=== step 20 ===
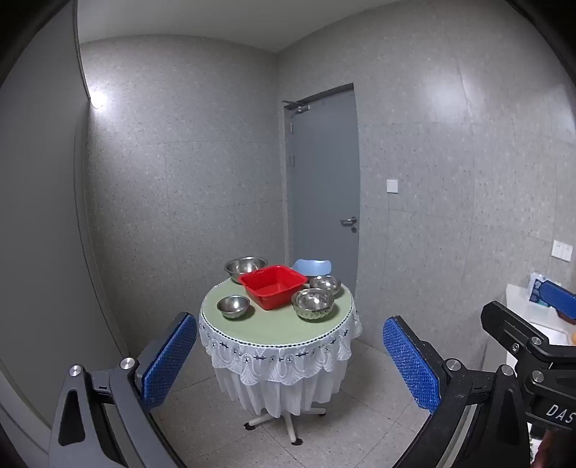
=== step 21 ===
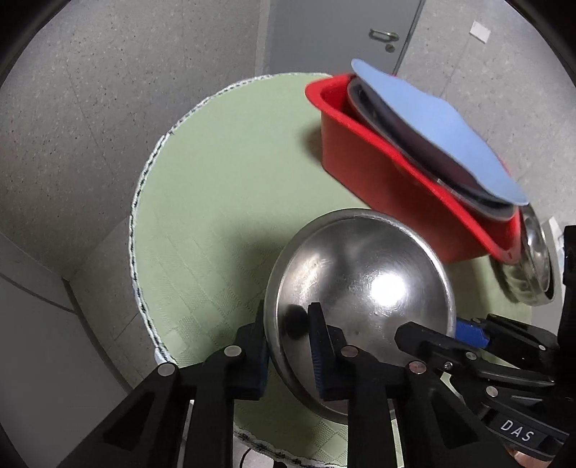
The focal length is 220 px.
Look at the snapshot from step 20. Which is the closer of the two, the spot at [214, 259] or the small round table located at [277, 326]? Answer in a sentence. Between the spot at [214, 259] and the small round table located at [277, 326], the one closer to the camera is the small round table located at [277, 326].
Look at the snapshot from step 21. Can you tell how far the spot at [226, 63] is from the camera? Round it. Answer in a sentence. The picture puts the spot at [226, 63] at a depth of 3 ft.
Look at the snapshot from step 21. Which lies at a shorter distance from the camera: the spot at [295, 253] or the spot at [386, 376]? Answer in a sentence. Of the spot at [295, 253] and the spot at [386, 376], the one in front from the camera's view is the spot at [386, 376].
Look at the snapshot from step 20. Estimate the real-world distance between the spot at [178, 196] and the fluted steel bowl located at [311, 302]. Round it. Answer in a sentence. Going straight from the spot at [178, 196] to the fluted steel bowl located at [311, 302] covers 5 ft.
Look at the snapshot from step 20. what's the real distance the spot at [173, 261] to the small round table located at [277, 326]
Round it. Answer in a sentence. Going straight from the spot at [173, 261] to the small round table located at [277, 326] covers 5 ft.
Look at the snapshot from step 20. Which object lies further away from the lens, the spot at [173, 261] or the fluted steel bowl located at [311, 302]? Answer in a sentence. Of the spot at [173, 261] and the fluted steel bowl located at [311, 302], the more remote from the camera is the spot at [173, 261].
